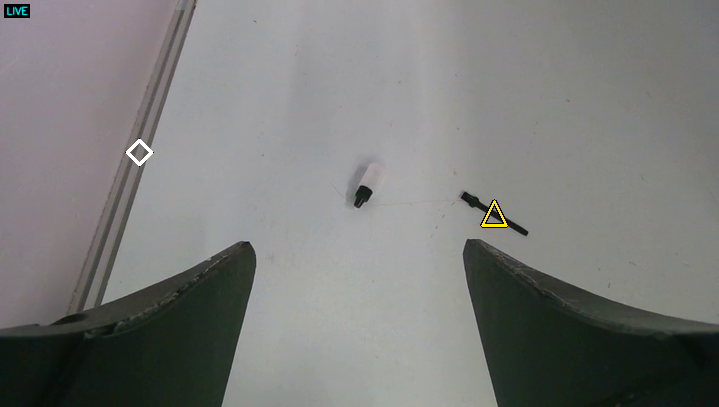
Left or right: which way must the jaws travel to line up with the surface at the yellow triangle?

right

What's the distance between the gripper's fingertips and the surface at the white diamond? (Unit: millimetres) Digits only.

449

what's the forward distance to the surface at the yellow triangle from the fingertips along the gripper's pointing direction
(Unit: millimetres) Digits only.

168

